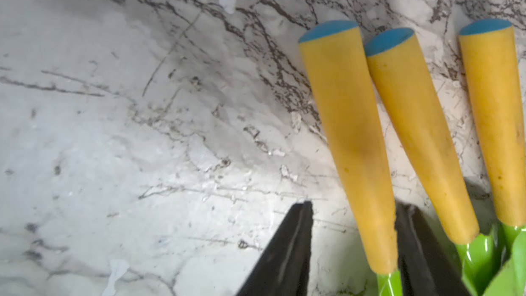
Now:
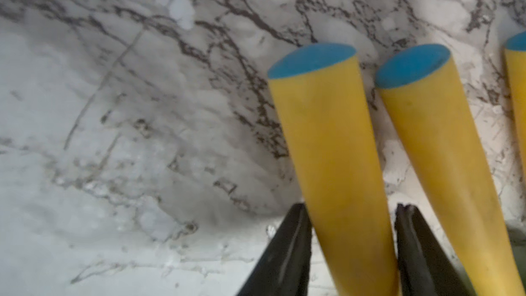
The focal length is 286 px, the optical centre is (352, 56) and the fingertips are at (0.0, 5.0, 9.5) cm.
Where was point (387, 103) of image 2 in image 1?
[370, 66]
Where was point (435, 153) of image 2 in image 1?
[403, 102]
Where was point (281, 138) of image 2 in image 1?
[293, 96]
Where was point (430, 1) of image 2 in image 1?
out of view
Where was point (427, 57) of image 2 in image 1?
[397, 34]
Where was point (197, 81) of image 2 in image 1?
[235, 51]
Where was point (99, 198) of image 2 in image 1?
[163, 134]
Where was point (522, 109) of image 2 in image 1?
[471, 79]
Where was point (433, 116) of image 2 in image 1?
[402, 74]
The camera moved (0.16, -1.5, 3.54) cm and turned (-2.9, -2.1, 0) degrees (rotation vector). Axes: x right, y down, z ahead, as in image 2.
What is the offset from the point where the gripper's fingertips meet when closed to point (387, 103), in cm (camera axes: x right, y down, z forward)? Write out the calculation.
In image 1: (370, 66)
Lens distortion: small
With the camera's turn undone = (370, 66) rotated by (2.9, 2.1, 0) degrees = (381, 52)
Shift in y = 52 - 103 = -51 px
Pixels from centre = 52 - 56 = -4 px
Depth = (focal length × move down - pixels from centre × move ahead) / shift = (286 × (-1.5) - (-4) × 3.54) / (-51) = (-429 - (-14.16)) / (-51) = -414.84 / (-51) = 8.1 cm
Right of the camera = (x - centre x) × depth / focal length = (387 - 352) × 8.1 / 286 = 1.0 cm
Down from the camera = (y - centre y) × depth / focal length = (103 - 56) × 8.1 / 286 = 1.3 cm
Offset = (right, down, depth) - fingertips = (1.0, 1.3, 8.1) - (0.0, 5.0, 9.5) = (1.0, -3.7, -1.4) cm
Is that point where the fingertips would close? no
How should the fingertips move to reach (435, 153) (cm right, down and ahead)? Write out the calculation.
In image 1: (403, 102)
Lens distortion: small
With the camera's turn undone = (403, 102) rotated by (2.9, 2.1, 0) degrees = (414, 88)
Shift in y = 88 - 153 = -65 px
Pixels from centre = 88 - 56 = 32 px
Depth = (focal length × move down - pixels from centre × move ahead) / shift = (286 × (-1.5) - 32 × 3.54) / (-65) = (-429 - 113.28) / (-65) = -542.28 / (-65) = 8.3 cm
Right of the camera ≈ 2.4 cm
Down from the camera ≈ 2.6 cm
Offset = (right, down, depth) - fingertips = (2.4, 2.6, 8.3) - (0.0, 5.0, 9.5) = (2.4, -2.4, -1.2) cm
Is that point where the fingertips would close? no
